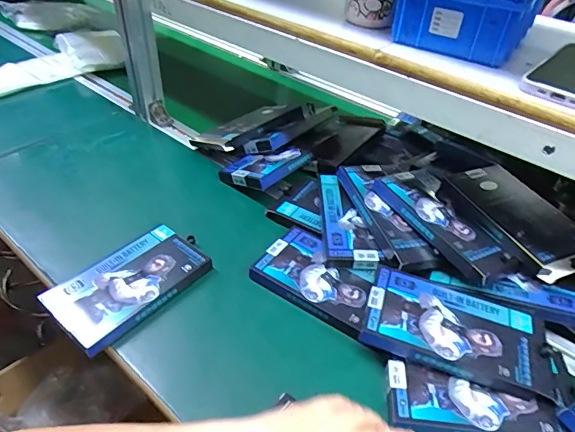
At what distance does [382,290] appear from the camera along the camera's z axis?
46.6 centimetres

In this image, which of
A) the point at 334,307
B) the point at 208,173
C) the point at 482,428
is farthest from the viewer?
the point at 208,173

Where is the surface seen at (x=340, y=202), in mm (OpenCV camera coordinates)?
(71, -18, 589)

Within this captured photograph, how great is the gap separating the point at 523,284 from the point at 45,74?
3.406 feet

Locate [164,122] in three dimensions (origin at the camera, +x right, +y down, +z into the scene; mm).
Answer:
(-223, -170, 800)

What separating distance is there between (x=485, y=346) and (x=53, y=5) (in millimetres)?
1367

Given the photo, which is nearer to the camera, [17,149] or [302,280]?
[302,280]

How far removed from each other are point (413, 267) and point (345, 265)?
0.077 meters

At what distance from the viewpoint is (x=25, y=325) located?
1.204m

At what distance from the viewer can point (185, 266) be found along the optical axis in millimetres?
518

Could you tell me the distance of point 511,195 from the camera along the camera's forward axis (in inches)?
21.50

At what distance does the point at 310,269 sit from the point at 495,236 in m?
0.216

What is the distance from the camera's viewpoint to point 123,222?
0.847 m

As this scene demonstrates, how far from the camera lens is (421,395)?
40.7 centimetres

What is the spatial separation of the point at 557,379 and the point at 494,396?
0.220 feet

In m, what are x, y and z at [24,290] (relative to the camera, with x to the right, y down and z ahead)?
(-0.766, 0.216, 1.285)

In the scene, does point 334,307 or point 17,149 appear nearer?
point 334,307

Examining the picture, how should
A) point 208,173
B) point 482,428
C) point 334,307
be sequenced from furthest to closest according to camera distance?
point 208,173 > point 334,307 > point 482,428

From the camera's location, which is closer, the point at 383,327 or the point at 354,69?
the point at 383,327

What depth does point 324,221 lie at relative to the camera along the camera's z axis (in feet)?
1.858

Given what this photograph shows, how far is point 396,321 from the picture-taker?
17.27 inches

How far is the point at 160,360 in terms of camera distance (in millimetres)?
472

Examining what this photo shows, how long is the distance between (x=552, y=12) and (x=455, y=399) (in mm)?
1460
